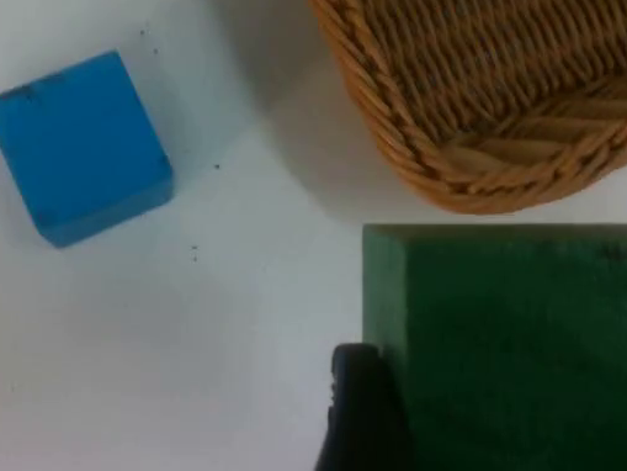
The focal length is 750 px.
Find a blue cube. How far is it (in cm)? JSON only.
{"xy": [78, 148], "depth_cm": 25.7}
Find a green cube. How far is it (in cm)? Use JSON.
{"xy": [499, 337], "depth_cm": 9.5}
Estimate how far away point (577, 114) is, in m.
0.296
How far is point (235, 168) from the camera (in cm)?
31.2
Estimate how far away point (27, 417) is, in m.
0.287
